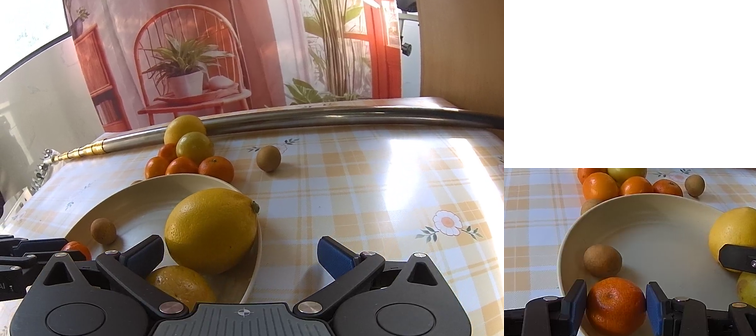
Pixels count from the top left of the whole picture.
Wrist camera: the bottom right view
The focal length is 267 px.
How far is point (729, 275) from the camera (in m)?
0.22
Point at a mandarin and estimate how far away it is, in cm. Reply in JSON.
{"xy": [615, 306], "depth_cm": 13.4}
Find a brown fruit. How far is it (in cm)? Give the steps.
Position in the image: (602, 260)
Edge pixels: (582, 266), (621, 256)
Apparent size = sqrt((621 - 582)^2 + (266 - 256)^2) = 40 px
Real size ≈ 2.9 cm
Depth = focal length * real size / apparent size = 267 * 2.9 / 40 = 19.4 cm
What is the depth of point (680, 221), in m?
0.27
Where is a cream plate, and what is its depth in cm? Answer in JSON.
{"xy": [654, 226], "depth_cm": 26.1}
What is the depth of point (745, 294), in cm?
18.0
